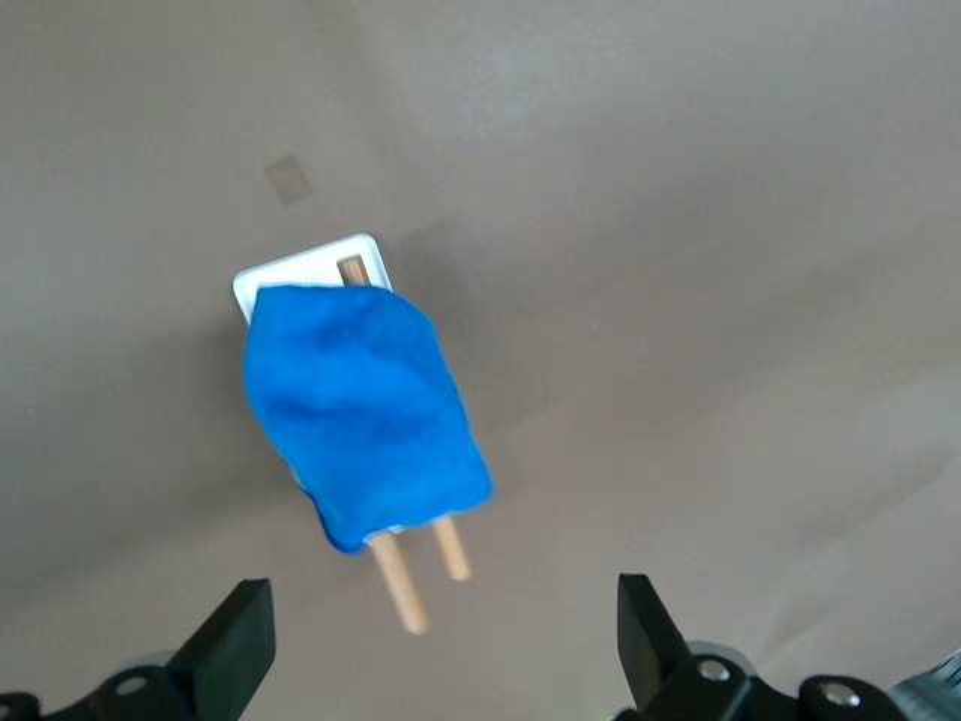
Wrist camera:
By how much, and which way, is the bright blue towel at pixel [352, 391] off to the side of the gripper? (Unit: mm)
left: 61
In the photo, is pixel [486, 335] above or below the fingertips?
above
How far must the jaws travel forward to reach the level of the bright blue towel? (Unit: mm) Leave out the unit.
149
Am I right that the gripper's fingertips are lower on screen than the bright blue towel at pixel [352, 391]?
yes
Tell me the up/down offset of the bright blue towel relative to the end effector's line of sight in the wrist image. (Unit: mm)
up: 36
